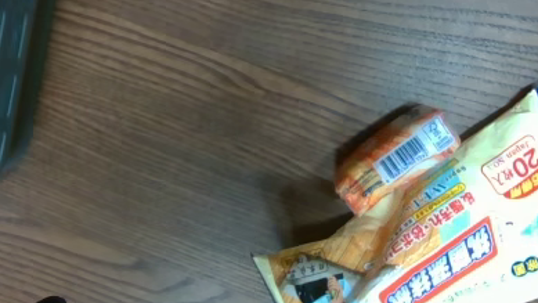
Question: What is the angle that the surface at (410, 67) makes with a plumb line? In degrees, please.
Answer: 90°

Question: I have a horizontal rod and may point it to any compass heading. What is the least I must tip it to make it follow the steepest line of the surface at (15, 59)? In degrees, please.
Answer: 78°

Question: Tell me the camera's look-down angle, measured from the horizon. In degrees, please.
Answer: 78°

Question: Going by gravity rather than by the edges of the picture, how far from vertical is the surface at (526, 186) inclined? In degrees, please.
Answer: 76°

